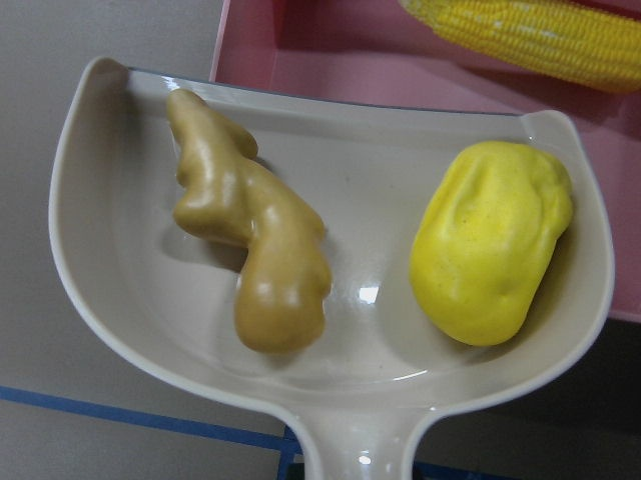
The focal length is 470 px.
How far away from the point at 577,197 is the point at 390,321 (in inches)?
3.97

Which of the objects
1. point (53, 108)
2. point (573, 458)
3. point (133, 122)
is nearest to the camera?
point (133, 122)

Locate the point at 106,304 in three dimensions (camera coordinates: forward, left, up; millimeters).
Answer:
(178, 82, -24)

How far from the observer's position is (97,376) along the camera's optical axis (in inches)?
13.98

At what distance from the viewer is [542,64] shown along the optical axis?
0.313m

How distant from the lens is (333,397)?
18.0 cm

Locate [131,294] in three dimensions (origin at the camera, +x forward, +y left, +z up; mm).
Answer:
(197, 80, -22)

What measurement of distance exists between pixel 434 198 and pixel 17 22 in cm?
38.7

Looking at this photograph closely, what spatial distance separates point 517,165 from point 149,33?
319 millimetres

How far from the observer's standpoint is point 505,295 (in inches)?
7.26

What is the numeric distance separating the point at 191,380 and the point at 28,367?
27.5cm

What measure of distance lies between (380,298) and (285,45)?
0.801 feet

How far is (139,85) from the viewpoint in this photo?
0.761 feet

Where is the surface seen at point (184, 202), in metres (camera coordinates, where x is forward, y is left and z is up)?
(0.193, 0.056, 0.017)

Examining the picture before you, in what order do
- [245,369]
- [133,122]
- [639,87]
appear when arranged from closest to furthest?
[245,369] < [133,122] < [639,87]

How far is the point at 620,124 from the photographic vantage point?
13.74 inches

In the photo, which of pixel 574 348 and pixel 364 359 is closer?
pixel 574 348

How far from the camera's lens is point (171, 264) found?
0.687 ft

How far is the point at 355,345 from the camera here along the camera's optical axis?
20.5cm

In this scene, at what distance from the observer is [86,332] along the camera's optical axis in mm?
359

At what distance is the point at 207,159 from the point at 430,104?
0.219 metres

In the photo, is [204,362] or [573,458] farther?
[573,458]

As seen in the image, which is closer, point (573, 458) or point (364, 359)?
point (364, 359)
